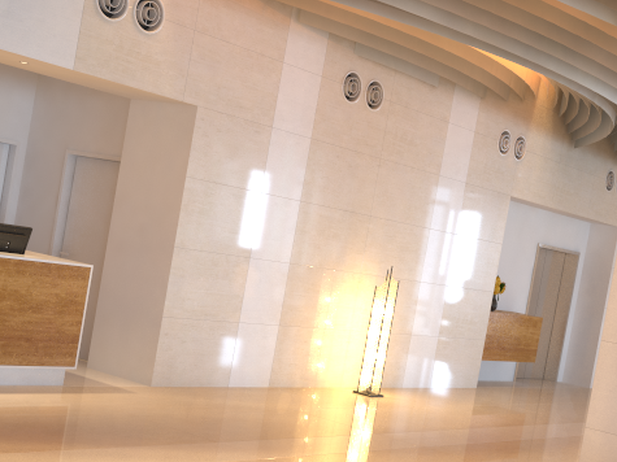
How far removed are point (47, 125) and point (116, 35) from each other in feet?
8.92

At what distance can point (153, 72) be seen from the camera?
1030 cm

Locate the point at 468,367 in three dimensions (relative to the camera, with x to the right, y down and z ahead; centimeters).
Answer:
(209, 179, 1490)

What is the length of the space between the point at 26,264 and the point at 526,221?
29.0 feet

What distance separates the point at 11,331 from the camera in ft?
31.2

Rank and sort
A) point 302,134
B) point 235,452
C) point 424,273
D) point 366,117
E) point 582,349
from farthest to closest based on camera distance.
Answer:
point 582,349 > point 424,273 > point 366,117 > point 302,134 > point 235,452

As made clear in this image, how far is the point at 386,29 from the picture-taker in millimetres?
11998

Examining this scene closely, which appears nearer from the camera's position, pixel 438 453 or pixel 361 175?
pixel 438 453

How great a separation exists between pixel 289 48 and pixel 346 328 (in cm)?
320

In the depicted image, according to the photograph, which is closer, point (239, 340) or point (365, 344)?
point (239, 340)

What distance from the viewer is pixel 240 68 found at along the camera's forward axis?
11090 mm

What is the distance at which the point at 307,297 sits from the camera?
1225cm

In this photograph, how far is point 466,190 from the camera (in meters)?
14.3

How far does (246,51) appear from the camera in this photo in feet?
36.4

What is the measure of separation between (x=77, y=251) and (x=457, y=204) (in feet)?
15.5

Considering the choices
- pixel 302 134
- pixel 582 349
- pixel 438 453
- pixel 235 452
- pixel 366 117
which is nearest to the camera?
pixel 235 452

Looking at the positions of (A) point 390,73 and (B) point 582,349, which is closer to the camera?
(A) point 390,73

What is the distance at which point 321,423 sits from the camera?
33.3ft

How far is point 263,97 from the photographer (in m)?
11.4

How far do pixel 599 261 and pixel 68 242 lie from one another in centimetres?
914

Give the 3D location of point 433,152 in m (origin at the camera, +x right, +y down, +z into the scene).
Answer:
(1.48, -0.93, 13.65)

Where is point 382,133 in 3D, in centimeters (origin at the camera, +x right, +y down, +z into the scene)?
(83, -108, 1286)

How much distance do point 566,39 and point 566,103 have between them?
14.9ft
